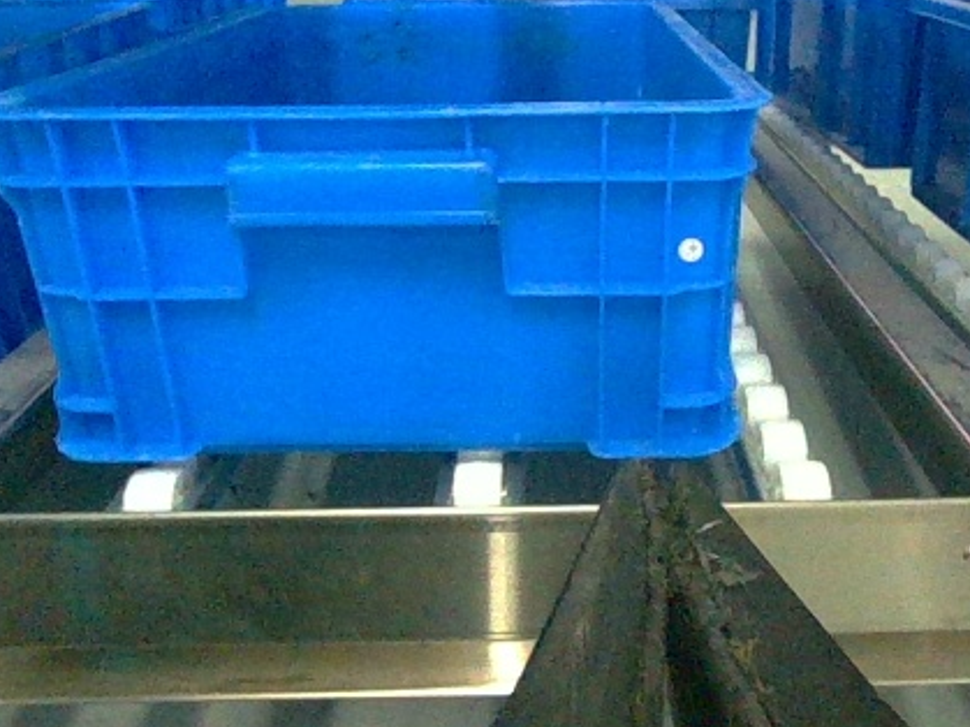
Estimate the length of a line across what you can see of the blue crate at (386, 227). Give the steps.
Actual span ≈ 29.4 cm
Endpoints: (25, 231), (738, 225)
Span in pixels = sqrt((738 - 25)^2 + (231 - 225)^2) = 713 px
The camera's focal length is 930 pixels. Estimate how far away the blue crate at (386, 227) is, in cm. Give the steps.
Distance = focal length * actual span / span in pixels = 930 * 29.4 / 713 = 38.3 cm
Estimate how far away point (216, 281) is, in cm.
38.5
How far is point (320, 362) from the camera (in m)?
0.40
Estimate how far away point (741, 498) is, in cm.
44.7
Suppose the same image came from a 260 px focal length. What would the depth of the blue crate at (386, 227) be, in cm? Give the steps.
Distance = focal length * actual span / span in pixels = 260 * 29.4 / 713 = 10.7 cm
